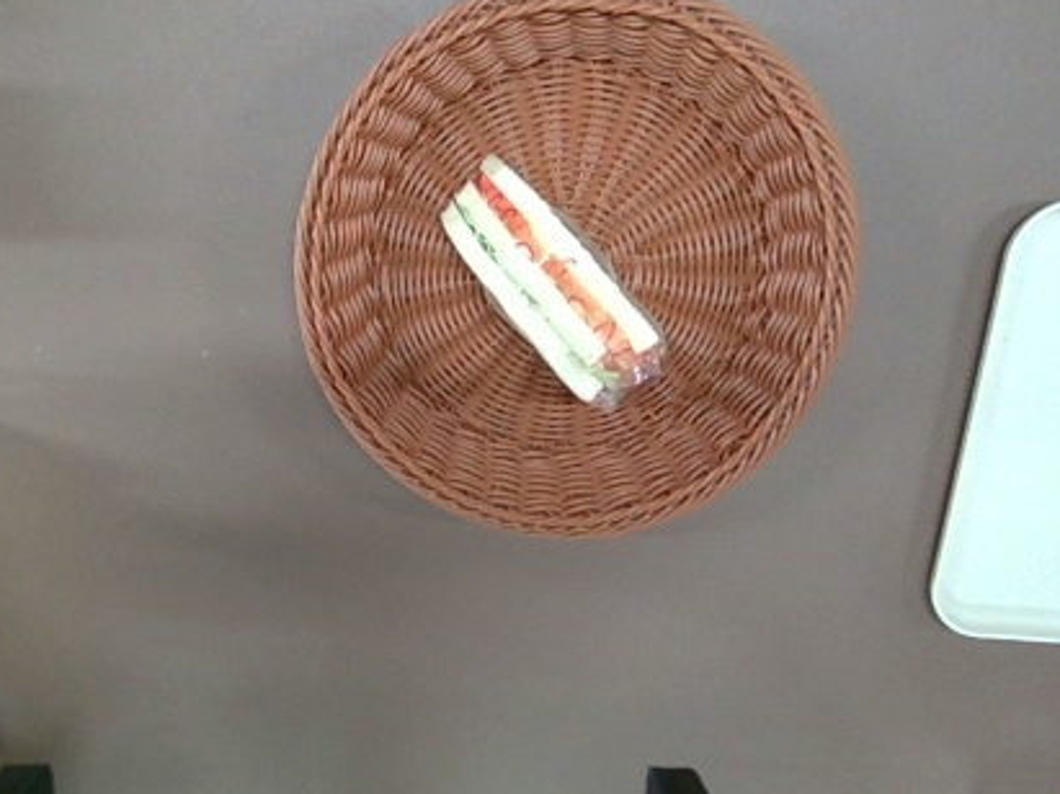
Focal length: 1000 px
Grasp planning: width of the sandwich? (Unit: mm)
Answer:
Around 51 millimetres
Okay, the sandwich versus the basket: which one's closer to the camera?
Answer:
The sandwich
